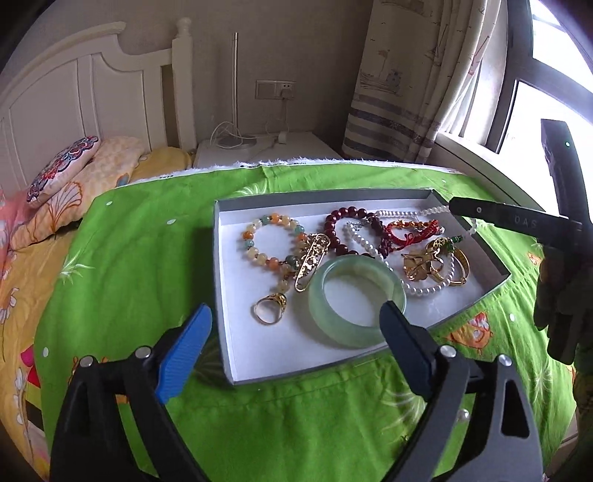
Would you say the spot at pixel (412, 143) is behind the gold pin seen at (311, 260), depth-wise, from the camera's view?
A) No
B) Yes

B)

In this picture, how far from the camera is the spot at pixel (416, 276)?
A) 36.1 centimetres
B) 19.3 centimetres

B)

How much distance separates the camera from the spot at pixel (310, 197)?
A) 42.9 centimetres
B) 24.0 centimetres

B)

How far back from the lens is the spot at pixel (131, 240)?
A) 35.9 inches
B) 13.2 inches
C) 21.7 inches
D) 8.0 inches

D)

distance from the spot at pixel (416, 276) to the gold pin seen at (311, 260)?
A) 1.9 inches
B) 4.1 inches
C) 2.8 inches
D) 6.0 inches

B)

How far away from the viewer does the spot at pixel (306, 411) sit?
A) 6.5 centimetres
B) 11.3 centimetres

B)

